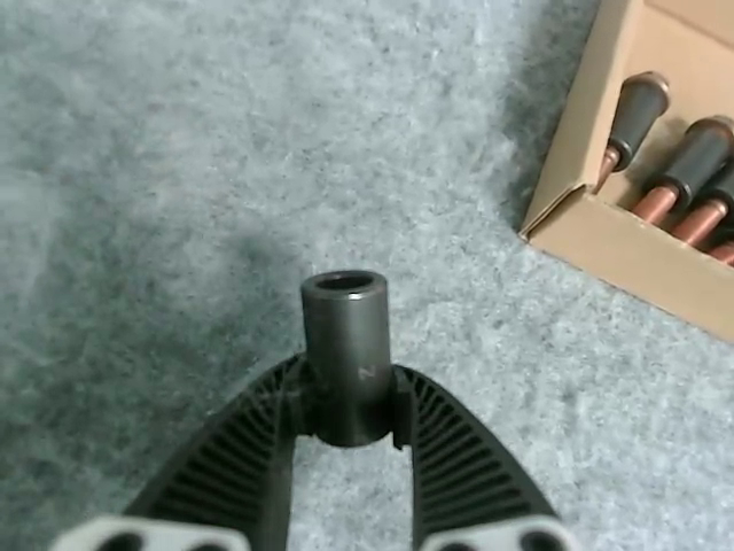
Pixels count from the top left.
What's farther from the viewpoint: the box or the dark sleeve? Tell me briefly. I'd go with the box.
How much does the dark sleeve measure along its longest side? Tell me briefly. I'd guess 1.4 in.
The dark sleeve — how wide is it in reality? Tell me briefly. The dark sleeve: about 0.7 in.
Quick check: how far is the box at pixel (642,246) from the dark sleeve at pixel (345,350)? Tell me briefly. 4.4 in or so.
